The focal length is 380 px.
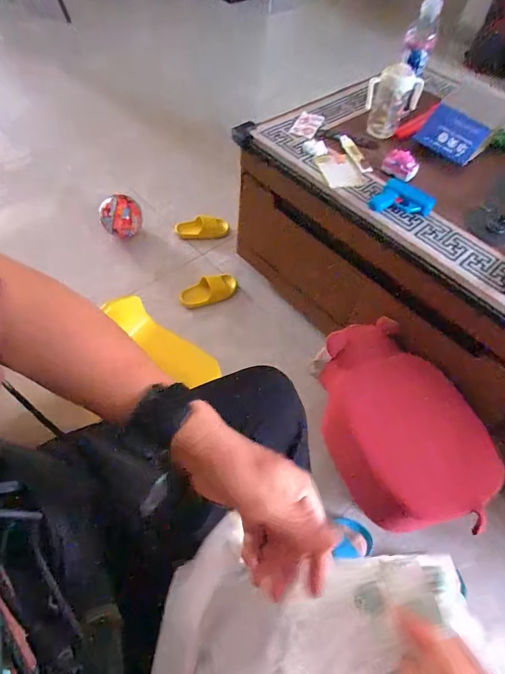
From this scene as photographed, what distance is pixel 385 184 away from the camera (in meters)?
0.75

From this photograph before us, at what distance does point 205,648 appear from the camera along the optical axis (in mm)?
341

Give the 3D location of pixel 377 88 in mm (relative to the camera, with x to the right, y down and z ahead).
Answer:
(269, -532, 826)

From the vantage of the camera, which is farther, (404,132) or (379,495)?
(404,132)

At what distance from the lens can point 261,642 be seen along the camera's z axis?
343mm

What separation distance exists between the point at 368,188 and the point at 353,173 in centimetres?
6.5

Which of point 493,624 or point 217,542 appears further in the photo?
point 493,624

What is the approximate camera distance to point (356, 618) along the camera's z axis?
30.0 centimetres

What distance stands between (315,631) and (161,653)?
0.14 m

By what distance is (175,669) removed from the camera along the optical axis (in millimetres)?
328

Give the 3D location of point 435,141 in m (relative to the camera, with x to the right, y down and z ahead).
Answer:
(0.402, -0.431, 0.847)

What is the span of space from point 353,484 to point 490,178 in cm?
71.3

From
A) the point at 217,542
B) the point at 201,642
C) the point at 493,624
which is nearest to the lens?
the point at 201,642

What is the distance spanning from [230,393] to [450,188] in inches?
27.04

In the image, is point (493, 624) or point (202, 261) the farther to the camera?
point (202, 261)

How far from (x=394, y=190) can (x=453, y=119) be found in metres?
0.24

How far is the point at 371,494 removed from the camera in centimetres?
82.0

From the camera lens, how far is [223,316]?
1.13 m

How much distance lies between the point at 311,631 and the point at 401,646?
0.11 metres

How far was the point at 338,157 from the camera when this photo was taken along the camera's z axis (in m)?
0.84

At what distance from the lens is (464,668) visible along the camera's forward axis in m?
0.20

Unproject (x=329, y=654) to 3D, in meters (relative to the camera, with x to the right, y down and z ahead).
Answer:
(0.058, 0.241, 0.292)

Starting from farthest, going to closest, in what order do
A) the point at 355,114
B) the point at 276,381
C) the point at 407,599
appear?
the point at 355,114 > the point at 276,381 > the point at 407,599
